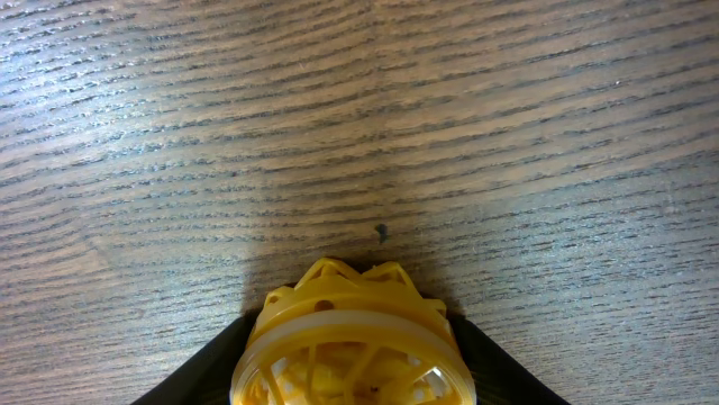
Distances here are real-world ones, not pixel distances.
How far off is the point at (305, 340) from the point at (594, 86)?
7.6 centimetres
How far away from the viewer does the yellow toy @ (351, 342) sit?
6.9 centimetres
